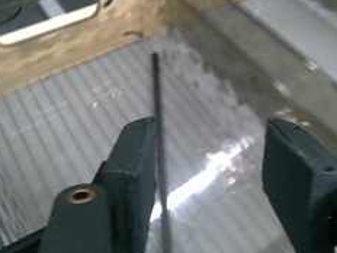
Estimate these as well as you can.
> What's the straight distance from point (35, 76) over to point (71, 58)? [cm] Leave out the unit.
3.3
> Which is closer: point (253, 63), point (25, 201)?
point (253, 63)
> For this image, is point (188, 247) less than 30 centimeters away from the camera? Write 1 for yes and 0 for no.
1
> closer one? point (71, 58) / point (157, 208)
point (157, 208)
> What's the as-the-crow-flies distance from point (253, 63) to point (188, 247)? [cm] Leave out the unit.
11.9
> depth of point (35, 76)
[cm] Leave out the unit.
26.5
